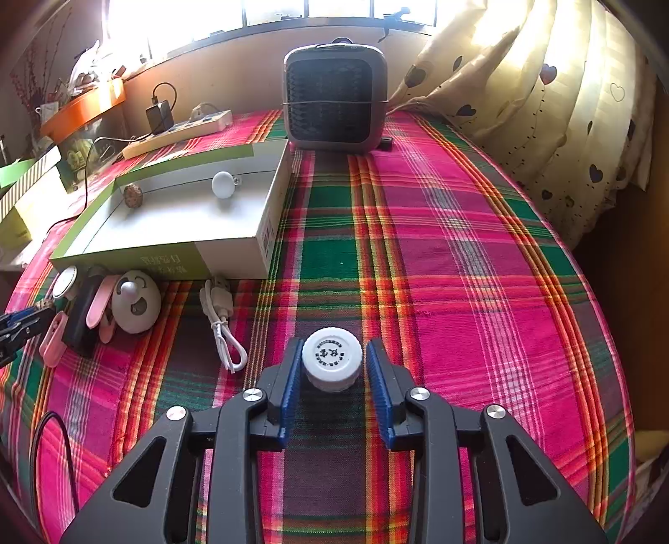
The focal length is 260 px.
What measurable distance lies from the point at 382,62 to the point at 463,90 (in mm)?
279

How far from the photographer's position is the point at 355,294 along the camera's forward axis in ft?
0.50

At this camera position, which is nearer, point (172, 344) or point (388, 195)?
point (172, 344)

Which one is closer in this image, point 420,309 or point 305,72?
point 420,309

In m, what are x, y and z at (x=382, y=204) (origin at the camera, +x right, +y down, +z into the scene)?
(0.042, -0.065, 0.208)

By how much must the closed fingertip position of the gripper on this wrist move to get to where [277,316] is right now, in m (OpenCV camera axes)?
(-0.032, -0.017, 0.014)

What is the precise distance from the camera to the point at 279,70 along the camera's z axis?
0.42 m

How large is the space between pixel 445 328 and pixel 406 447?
84mm

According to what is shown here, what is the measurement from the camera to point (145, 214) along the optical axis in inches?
8.52

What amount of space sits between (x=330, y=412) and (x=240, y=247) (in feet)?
0.32

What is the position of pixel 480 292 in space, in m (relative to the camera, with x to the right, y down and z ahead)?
(0.098, 0.008, 0.150)

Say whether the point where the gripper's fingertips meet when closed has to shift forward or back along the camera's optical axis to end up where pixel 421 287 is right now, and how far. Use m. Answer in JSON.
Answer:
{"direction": "forward", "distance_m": 0.024}

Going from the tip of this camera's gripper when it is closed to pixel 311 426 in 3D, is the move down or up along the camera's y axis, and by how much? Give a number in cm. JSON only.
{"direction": "down", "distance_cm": 3.0}

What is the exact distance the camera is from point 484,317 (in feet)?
0.45

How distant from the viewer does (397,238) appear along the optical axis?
18.1 centimetres

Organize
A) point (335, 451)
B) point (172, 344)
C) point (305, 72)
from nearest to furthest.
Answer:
point (335, 451), point (172, 344), point (305, 72)

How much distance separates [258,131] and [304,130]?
0.15 m

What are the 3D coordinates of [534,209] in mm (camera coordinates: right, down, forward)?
(230, -81, 218)

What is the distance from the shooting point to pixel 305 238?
18.2 cm

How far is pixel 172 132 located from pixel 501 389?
0.58 m

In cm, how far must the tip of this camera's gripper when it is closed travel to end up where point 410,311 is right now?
5.0

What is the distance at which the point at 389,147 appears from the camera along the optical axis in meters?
0.29

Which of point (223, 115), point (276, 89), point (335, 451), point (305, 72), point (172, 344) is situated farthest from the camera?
point (276, 89)

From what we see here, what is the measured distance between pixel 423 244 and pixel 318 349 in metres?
0.11

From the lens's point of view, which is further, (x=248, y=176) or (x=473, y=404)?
(x=248, y=176)

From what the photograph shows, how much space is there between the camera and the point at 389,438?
0.07 m

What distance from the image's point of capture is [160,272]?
0.491 ft
